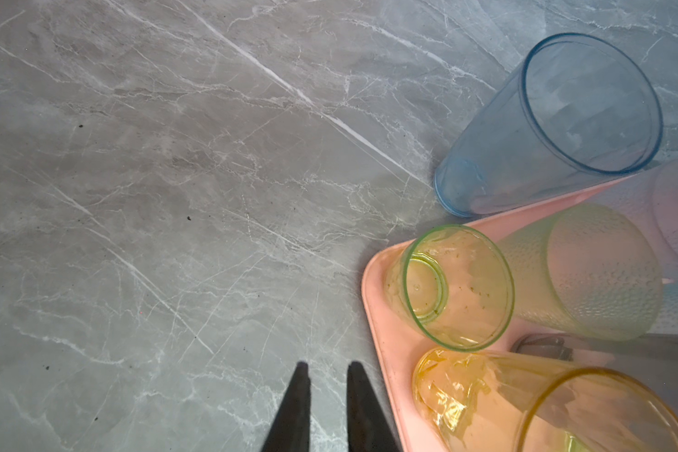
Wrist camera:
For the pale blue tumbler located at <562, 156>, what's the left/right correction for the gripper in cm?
Should be 11.7 cm to the right.
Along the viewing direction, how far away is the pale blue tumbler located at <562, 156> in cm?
Depth: 15.6 cm.
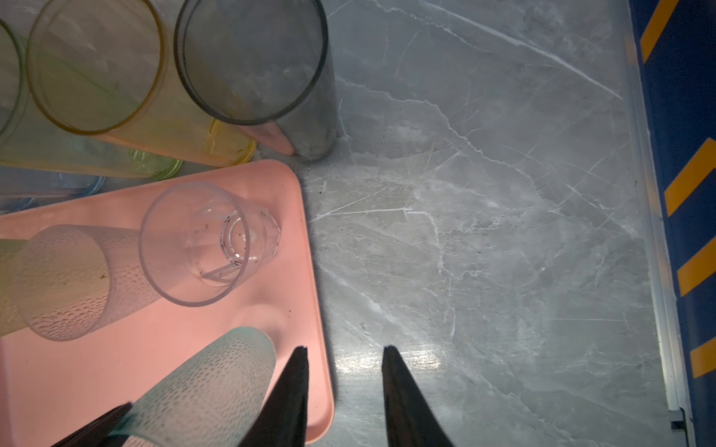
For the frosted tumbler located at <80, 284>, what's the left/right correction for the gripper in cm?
Should be 19.3 cm to the left.
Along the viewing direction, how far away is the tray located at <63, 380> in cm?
Depth: 28.2 cm.
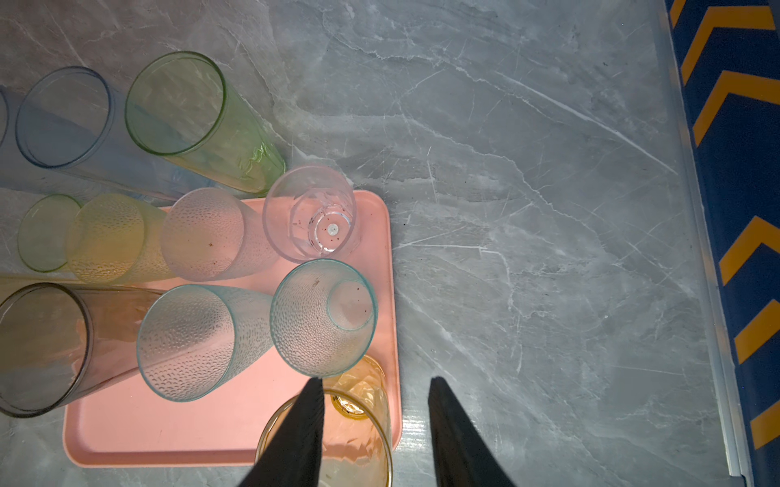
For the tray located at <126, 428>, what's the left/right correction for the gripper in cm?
Should be 29.4 cm to the left.
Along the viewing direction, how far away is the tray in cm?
Depth: 31.3 cm.
